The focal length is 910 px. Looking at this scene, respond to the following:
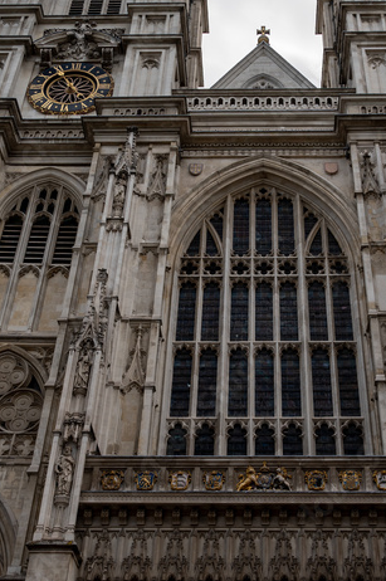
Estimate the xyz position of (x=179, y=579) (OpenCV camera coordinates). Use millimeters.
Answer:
(-217, 4755, 15172)

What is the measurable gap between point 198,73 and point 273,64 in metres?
6.12

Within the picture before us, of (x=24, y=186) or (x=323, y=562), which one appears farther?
(x=24, y=186)

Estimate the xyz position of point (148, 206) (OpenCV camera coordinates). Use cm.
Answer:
(-109, -210, 2279)

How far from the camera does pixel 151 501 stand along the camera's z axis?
619 inches

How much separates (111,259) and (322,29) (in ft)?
69.2

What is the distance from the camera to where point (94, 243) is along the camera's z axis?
863 inches

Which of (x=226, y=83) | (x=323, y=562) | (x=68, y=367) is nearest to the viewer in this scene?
(x=323, y=562)

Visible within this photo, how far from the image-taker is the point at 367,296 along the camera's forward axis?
20.5m

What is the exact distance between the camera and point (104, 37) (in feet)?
92.7

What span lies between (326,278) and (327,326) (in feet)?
4.58

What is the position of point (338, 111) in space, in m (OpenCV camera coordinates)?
(4.06, -4.99, 24.92)

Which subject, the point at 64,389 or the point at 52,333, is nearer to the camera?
the point at 64,389

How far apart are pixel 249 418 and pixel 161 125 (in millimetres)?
8708

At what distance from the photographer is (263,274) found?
2229 centimetres

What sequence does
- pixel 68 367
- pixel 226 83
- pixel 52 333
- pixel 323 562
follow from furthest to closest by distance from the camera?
pixel 226 83
pixel 52 333
pixel 68 367
pixel 323 562

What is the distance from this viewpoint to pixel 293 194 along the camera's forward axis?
2405 centimetres

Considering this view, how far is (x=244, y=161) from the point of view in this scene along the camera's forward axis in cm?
2426

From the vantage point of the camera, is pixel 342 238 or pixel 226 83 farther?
pixel 226 83

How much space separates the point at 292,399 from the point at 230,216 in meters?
5.71

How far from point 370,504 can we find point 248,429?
178 inches

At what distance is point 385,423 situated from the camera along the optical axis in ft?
59.6

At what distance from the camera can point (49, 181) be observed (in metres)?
24.7
